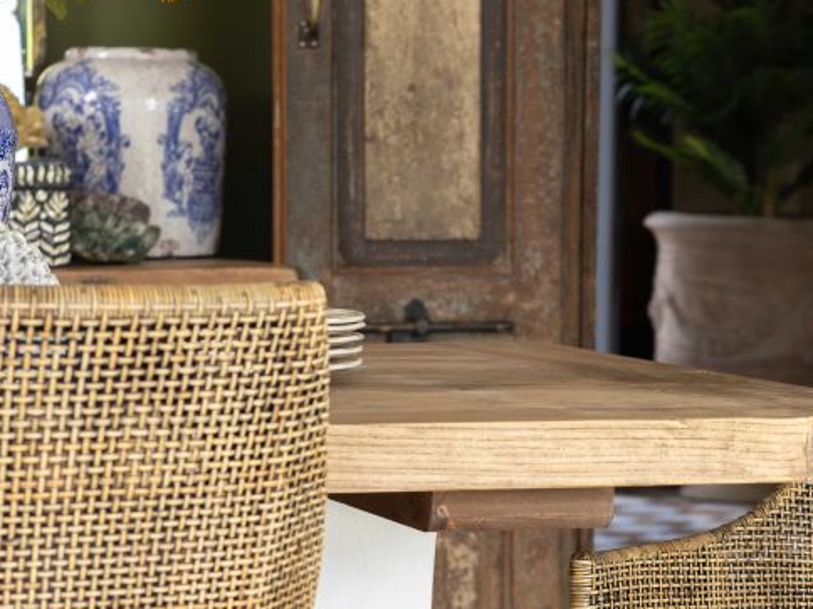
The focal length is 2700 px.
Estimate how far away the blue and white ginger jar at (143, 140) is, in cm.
402.3
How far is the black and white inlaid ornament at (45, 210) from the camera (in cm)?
346.5
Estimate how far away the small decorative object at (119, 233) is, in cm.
387.1
